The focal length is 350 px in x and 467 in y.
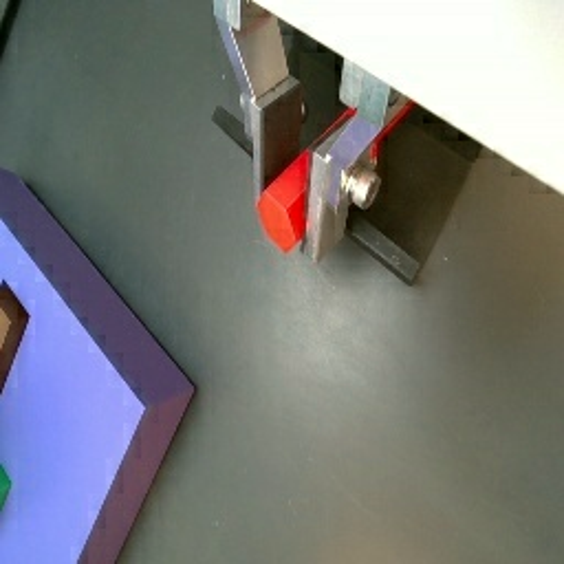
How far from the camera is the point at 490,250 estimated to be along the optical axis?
18.0 cm

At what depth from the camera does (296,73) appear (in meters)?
0.214

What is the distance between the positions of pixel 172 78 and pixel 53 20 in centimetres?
14.1

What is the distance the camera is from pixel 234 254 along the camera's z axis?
0.232 metres

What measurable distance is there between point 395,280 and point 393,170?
4.6 centimetres

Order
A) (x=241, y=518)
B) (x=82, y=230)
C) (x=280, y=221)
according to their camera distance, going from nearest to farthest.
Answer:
(x=280, y=221), (x=241, y=518), (x=82, y=230)

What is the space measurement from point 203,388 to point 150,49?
0.196 meters

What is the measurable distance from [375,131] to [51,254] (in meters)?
0.232

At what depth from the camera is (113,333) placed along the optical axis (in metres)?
0.220

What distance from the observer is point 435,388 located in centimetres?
18.7

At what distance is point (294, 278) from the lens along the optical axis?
0.712 ft

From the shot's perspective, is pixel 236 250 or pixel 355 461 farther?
pixel 236 250

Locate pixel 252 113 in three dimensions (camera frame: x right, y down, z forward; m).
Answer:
(-0.009, -0.051, 0.137)

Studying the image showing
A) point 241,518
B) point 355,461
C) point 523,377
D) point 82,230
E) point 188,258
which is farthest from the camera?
point 82,230

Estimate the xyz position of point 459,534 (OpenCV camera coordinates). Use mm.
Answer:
(97, 99, 180)

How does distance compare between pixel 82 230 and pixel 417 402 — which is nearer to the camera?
pixel 417 402

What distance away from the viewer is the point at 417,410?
0.190m

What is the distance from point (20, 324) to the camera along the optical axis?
219mm

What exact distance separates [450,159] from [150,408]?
7.57 inches

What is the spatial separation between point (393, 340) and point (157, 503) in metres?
0.185

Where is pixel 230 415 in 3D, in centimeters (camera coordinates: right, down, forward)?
(-3.0, 6.5, 22.9)

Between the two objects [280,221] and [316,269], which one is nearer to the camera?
[280,221]

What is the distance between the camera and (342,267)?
20.7 centimetres
